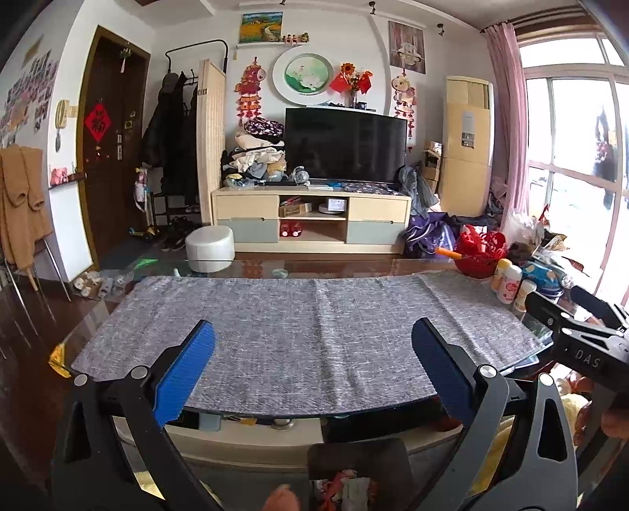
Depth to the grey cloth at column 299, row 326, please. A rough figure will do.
0.5 meters
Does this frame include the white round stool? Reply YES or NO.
YES
